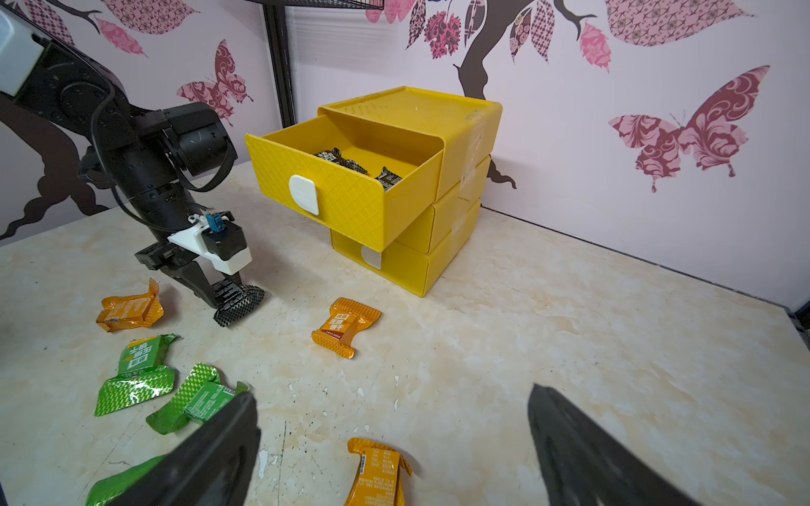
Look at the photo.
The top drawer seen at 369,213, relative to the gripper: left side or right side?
Left
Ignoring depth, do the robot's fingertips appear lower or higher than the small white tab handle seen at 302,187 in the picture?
Lower
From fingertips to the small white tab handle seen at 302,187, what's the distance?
8.8 in
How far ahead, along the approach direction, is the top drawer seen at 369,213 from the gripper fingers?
6.7 in
